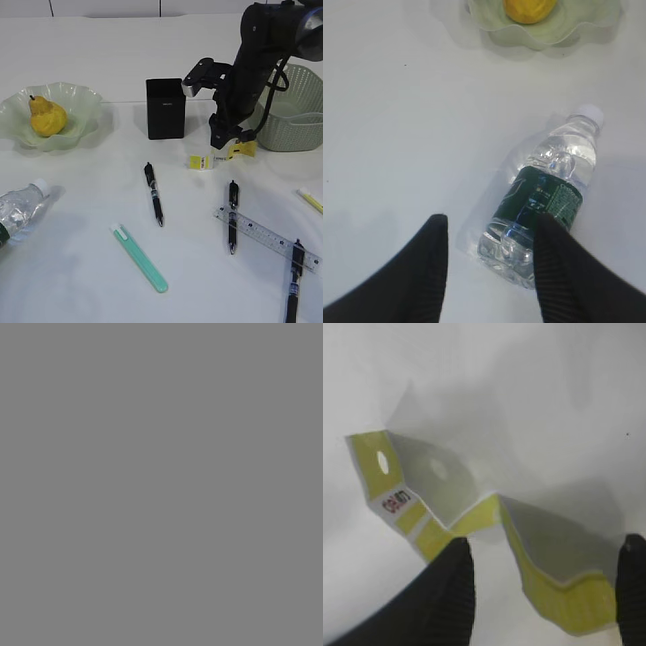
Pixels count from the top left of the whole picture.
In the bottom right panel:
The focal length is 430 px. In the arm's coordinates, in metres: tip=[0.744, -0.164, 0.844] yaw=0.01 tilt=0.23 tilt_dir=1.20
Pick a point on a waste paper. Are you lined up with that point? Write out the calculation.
Waste paper: pixel (485, 528)
Where the gripper would land: (530, 498)
Offset right in the picture ≈ -0.018 m
Offset up in the picture ≈ -0.010 m
Picture right, in the arm's axes = (cos(yaw), sin(yaw)) = (cos(0.01), sin(0.01)) = (1.000, 0.010)
Picture up, in the arm's axes = (-sin(yaw), cos(yaw)) = (-0.010, 1.000)
Move = offset right × picture right + offset up × picture up = -0.018 × (1.000, 0.010) + (-0.010) × (-0.010, 1.000) = (-0.018, -0.010) m
New position = tip + move = (0.744, -0.164) + (-0.018, -0.010) = (0.726, -0.174) m
Distance to move = √((-0.018)² + (-0.010)²) = 0.021 m
Lined up (within 0.02 m)? 0.021 ≥ 0.02, so no
